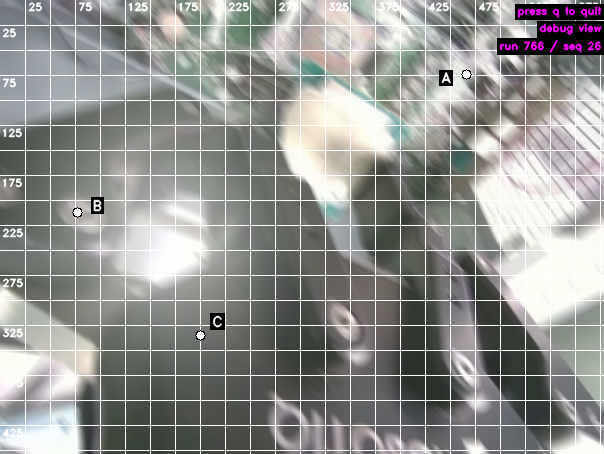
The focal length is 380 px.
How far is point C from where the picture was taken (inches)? 2.5 inches.
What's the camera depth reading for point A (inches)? 11.8 inches.
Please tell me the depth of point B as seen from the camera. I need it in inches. 2.5 inches.
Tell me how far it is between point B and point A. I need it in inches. 12.4 inches.
